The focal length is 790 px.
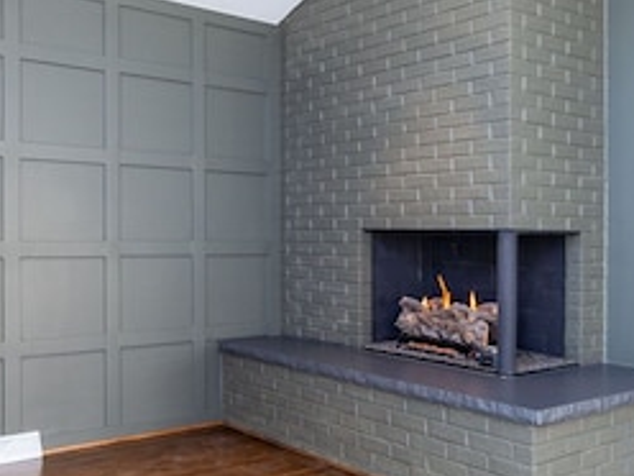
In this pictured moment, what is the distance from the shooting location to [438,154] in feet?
13.0

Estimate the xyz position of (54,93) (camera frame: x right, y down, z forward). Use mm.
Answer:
(-1380, -757, 4166)

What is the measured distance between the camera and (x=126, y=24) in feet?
14.5

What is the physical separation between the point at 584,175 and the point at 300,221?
5.74ft

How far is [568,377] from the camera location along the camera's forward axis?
3.59 metres

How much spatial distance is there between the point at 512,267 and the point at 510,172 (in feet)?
1.41

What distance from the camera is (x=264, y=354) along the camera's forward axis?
4.39m

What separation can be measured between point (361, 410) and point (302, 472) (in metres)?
0.43

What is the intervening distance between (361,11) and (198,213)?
4.89 feet

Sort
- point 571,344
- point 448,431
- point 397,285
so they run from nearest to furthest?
1. point 448,431
2. point 571,344
3. point 397,285

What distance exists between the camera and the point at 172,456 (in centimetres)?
410

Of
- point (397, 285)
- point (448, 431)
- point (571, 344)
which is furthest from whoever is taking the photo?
point (397, 285)

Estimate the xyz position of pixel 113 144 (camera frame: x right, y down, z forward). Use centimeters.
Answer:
(-112, -51, 436)

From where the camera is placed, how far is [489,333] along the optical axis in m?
4.07

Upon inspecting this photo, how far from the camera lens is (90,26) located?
4286 mm

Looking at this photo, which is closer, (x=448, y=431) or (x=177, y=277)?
(x=448, y=431)

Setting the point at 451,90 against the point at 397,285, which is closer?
the point at 451,90

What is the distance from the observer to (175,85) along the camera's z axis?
15.1 ft

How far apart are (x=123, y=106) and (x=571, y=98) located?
2364 millimetres

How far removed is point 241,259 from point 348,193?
852mm

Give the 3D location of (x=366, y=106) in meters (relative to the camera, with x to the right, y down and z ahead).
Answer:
(0.27, -0.72, 4.39)

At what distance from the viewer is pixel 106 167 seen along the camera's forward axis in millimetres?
4350

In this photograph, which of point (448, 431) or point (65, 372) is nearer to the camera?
point (448, 431)
